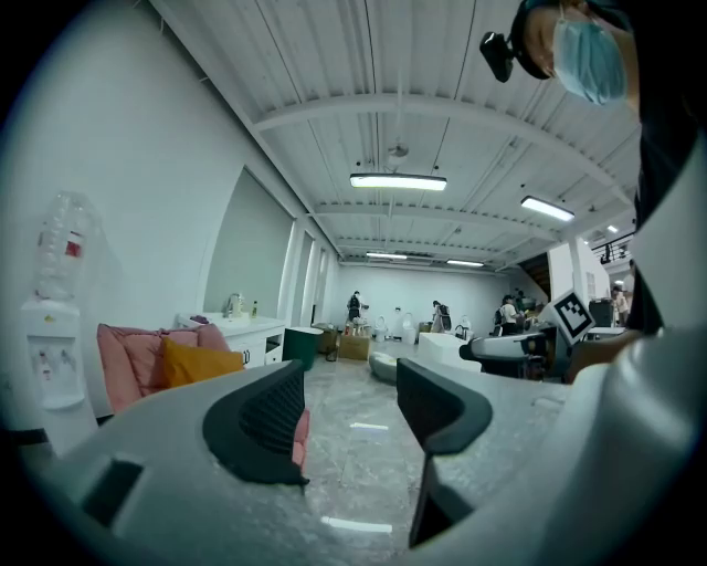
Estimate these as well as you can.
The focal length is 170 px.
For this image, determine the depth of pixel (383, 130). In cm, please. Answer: 147.7 centimeters
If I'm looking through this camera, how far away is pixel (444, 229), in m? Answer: 3.532 meters
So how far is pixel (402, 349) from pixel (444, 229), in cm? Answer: 333.6 centimeters
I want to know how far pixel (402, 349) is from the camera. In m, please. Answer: 4.342 meters
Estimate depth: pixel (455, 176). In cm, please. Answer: 194.0 centimeters
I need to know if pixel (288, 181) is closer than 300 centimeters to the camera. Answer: Yes
